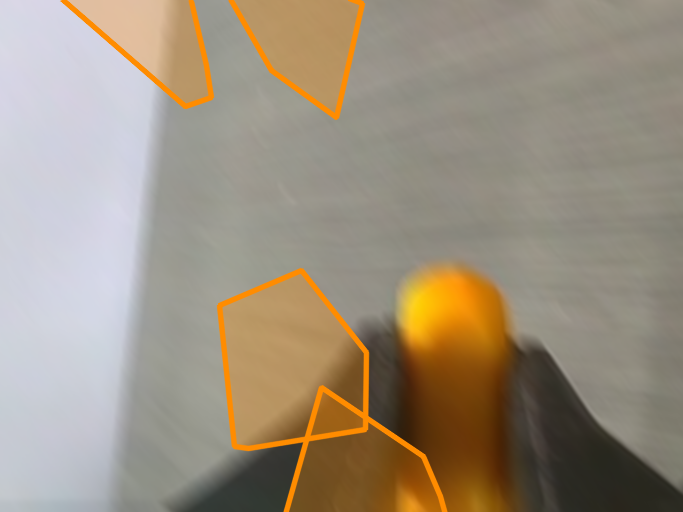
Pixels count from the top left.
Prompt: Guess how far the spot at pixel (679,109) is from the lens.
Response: In camera coordinates, the spot at pixel (679,109) has a depth of 20.6 cm.

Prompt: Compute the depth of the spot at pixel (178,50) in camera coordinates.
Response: The estimated depth of the spot at pixel (178,50) from the camera is 65.8 cm.

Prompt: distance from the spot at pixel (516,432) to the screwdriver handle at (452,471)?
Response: In the real scene, the spot at pixel (516,432) and the screwdriver handle at (452,471) are separated by 3.3 cm, point to point.

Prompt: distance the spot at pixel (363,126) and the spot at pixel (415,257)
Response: Measured point to point, the spot at pixel (363,126) and the spot at pixel (415,257) are 7.2 cm apart.

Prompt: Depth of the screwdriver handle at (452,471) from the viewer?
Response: Measured from the camera, the screwdriver handle at (452,471) is 13.3 cm away.

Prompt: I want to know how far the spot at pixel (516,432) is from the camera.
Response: Looking through the camera, the spot at pixel (516,432) is about 10.3 cm away.

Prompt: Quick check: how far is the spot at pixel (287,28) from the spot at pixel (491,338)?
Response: distance from the spot at pixel (287,28) to the spot at pixel (491,338) is roughly 35.5 cm

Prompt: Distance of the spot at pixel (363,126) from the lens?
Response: The camera sees the spot at pixel (363,126) at a depth of 36.5 cm.

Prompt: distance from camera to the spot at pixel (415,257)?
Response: The z-distance from the camera to the spot at pixel (415,257) is 31.5 cm.

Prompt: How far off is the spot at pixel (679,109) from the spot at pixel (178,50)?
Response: The distance separating the spot at pixel (178,50) and the spot at pixel (679,109) is roughly 49.8 cm.

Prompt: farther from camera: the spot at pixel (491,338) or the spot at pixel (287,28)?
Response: Seen from the camera, of the spot at pixel (491,338) and the spot at pixel (287,28) the further one is the spot at pixel (287,28).

